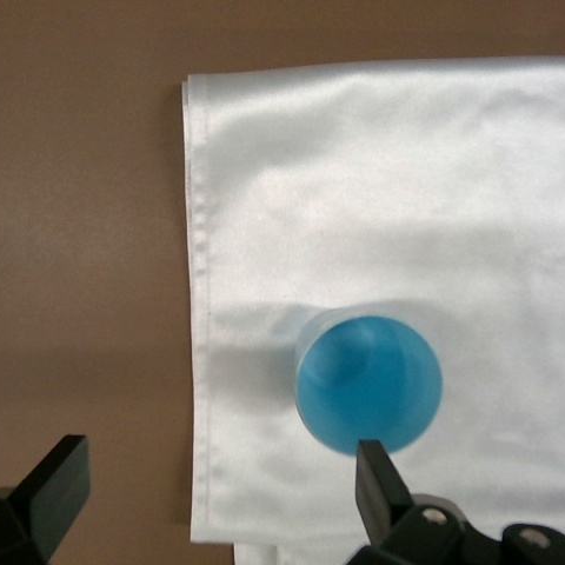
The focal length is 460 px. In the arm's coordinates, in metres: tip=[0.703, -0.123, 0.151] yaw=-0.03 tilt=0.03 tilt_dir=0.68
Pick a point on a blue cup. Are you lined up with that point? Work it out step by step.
Blue cup: pixel (367, 371)
Spot straight below the gripper: (231, 364)
Offset right in the picture: about 0.093 m
Offset up in the picture: about -0.007 m
Picture right, in the arm's axes = (cos(yaw), sin(yaw)) = (cos(-0.03), sin(-0.03)) = (1.000, -0.030)
Picture up, in the arm's axes = (-sin(yaw), cos(yaw)) = (0.030, 1.000)
Move = offset right * picture right + offset up * picture up = 0.093 * (1.000, -0.030) + (-0.007) * (0.030, 1.000) = (0.093, -0.010) m
New position = tip + move = (0.703, -0.123) + (0.093, -0.010) = (0.796, -0.133) m
Length of the move = sqrt(0.093^2 + (-0.010)^2) = 0.094 m
Lined up (within 0.02 m)? 0.094 >= 0.02, so no
